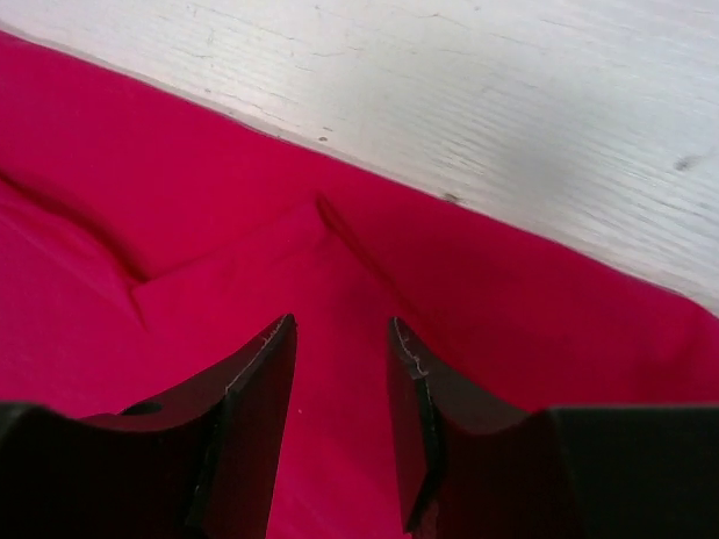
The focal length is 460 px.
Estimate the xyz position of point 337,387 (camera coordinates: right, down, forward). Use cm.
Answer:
(-0.9, 5.0, 19.2)

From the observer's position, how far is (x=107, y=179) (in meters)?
0.213

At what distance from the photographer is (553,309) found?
160 millimetres

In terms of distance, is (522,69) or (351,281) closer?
(522,69)

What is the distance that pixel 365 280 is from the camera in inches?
7.14

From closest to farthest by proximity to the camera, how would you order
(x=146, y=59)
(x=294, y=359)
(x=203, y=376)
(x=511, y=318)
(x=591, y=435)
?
(x=591, y=435) < (x=203, y=376) < (x=294, y=359) < (x=511, y=318) < (x=146, y=59)

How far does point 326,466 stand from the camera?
0.661 feet

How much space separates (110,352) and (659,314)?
0.247m

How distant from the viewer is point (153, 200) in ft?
0.677

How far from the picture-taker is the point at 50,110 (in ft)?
0.709

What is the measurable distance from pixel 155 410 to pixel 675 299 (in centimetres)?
15.6

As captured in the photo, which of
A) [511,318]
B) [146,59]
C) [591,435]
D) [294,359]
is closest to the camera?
[591,435]

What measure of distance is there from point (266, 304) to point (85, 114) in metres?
0.125

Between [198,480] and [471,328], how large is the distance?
0.418 feet

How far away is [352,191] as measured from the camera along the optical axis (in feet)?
0.580

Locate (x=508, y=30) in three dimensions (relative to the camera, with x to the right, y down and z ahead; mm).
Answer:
(49, -79, 150)

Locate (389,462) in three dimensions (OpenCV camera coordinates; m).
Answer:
(0.013, 0.082, 0.191)

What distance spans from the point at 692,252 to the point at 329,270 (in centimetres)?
12.6

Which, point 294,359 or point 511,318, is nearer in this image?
point 294,359

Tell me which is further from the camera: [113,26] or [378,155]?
[113,26]

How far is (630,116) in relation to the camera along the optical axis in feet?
0.471

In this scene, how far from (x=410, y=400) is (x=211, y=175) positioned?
0.480 ft

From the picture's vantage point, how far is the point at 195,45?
0.189 m
